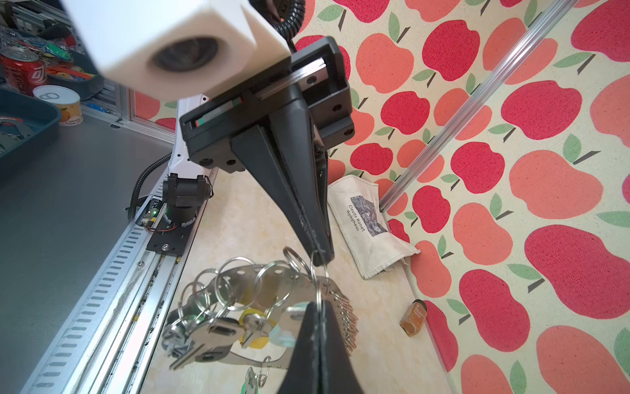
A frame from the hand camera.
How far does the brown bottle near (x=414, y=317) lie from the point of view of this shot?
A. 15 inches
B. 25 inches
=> B
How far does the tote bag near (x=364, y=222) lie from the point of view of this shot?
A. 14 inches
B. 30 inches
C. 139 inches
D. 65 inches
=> B
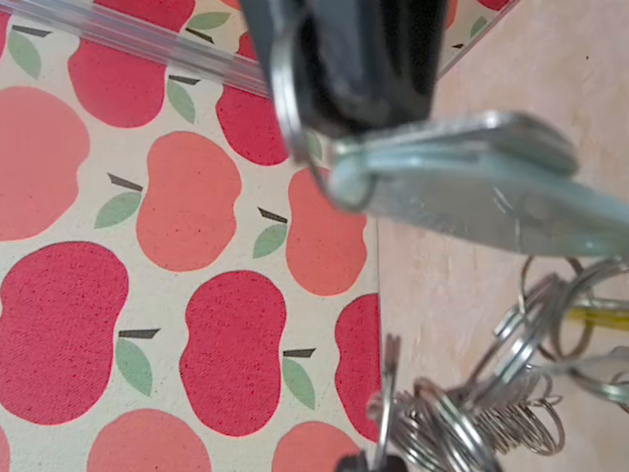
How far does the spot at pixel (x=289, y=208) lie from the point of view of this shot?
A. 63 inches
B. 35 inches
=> B
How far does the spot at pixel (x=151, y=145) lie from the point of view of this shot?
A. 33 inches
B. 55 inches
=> A
